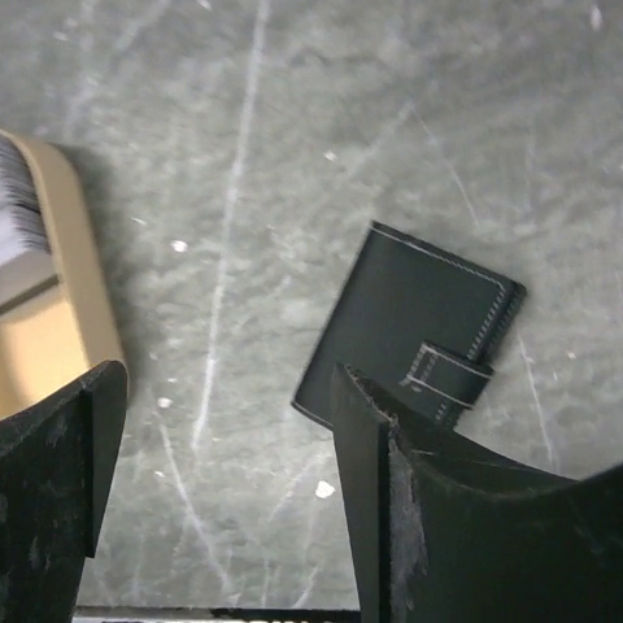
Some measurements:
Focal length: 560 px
Question: Point to the tray, then give the depth in m.
Answer: 99,301, 0.324 metres

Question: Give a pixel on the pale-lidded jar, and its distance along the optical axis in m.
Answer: no pale-lidded jar visible

